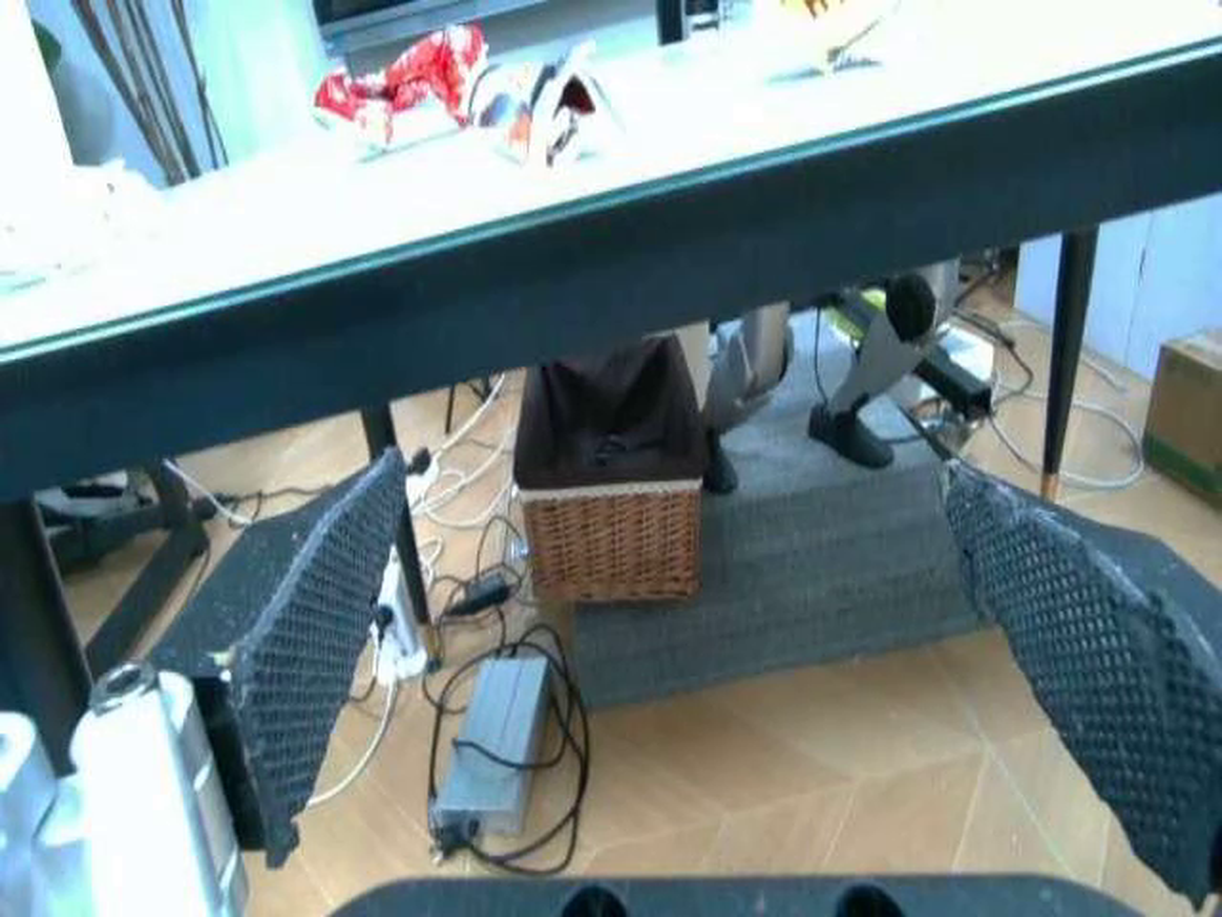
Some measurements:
Question: What's the end-to-end length of the wicker basket located at (621,543)?
Answer: 28.3cm

Question: Distance of the grey platform from the lens?
Answer: 109.0cm

Question: I want to know how far the wicker basket located at (621,543) is from the camera.
Answer: 104.4cm

